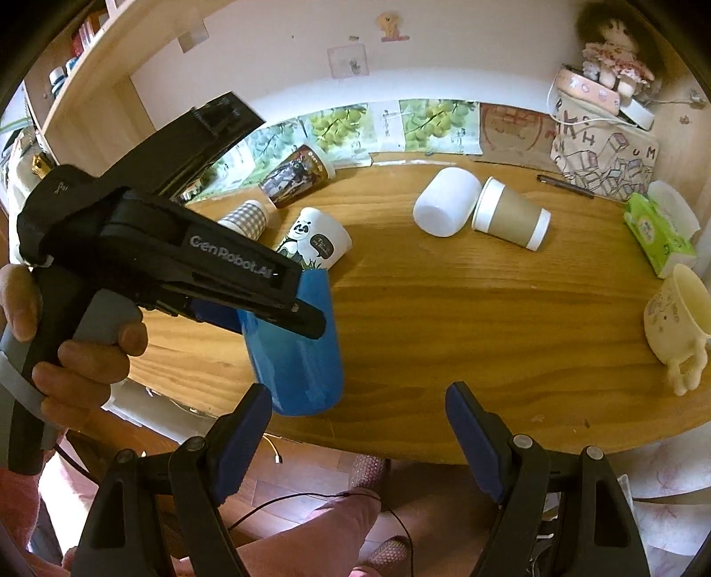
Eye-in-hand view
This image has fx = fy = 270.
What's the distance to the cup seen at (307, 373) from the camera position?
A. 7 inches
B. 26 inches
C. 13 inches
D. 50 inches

A. 7 inches

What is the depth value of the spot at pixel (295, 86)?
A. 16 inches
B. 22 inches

A. 16 inches

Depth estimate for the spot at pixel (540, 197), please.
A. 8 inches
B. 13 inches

B. 13 inches

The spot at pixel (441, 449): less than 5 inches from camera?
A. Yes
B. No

B. No

